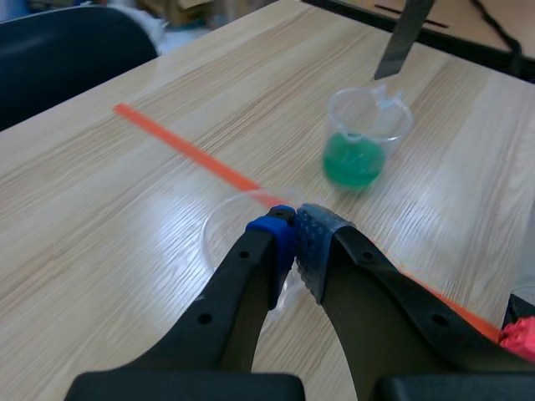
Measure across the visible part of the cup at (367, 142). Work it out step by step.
Physical size ~ 11.5 cm
Endpoints: (363, 187), (372, 89)
Size in pixels = sqrt((372 - 363)**2 + (187 - 89)**2) = 98 px
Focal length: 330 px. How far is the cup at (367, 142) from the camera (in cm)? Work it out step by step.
Distance from the camera = focal length * physical size / size in pixels = 330 * 11.5 / 98 = 38.7 cm
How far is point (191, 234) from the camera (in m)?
0.35
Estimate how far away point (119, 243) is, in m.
0.34
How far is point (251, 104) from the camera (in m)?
0.50
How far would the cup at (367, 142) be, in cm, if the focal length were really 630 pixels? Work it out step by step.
Distance from the camera = focal length * physical size / size in pixels = 630 * 11.5 / 98 = 73.9 cm
